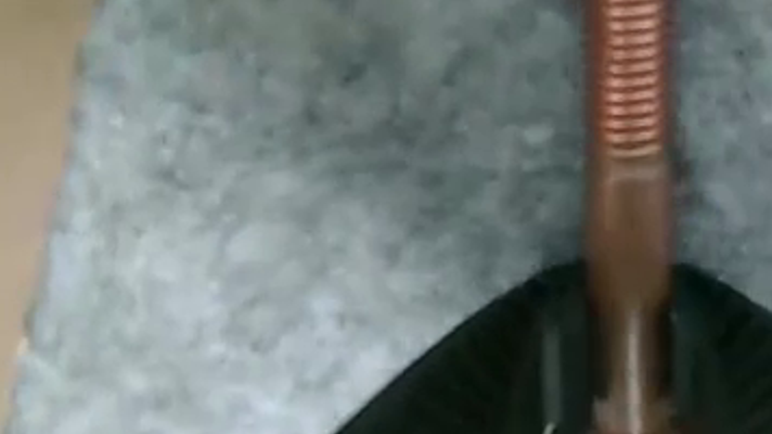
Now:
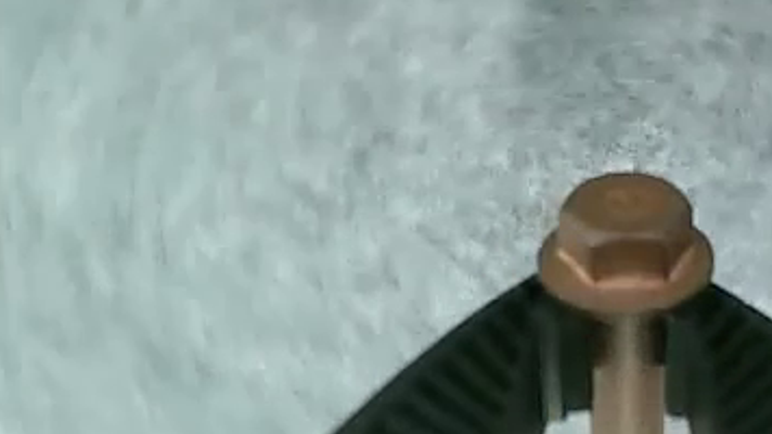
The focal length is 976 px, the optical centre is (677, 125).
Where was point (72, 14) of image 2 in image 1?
out of view
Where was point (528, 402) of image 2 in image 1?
on the gripper
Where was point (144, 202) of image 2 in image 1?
out of view
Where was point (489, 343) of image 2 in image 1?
on the gripper
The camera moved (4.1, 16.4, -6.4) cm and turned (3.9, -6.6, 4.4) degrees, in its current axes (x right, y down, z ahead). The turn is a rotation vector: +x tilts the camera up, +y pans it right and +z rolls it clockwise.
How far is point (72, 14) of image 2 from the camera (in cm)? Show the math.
Same point in image 1: out of view, so can't triangulate
Depth ≈ 23.0 cm
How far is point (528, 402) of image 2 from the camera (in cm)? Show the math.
Same point in image 1: it moves with the camera, so can't triangulate
Depth ≈ 10.7 cm
